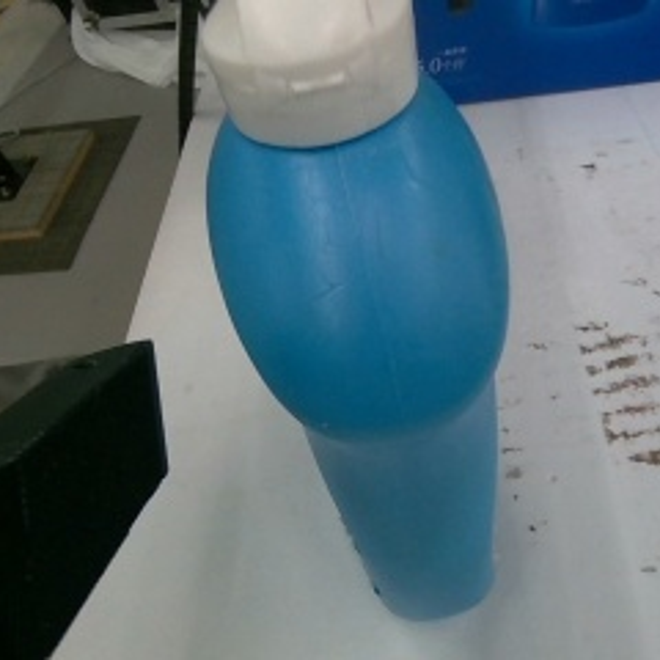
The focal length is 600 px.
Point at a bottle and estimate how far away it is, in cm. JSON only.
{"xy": [372, 306], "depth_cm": 9.1}
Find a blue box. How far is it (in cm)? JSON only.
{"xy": [611, 42], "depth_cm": 36.5}
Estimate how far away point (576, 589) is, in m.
0.208
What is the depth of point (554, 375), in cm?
26.2
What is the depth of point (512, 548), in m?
0.220
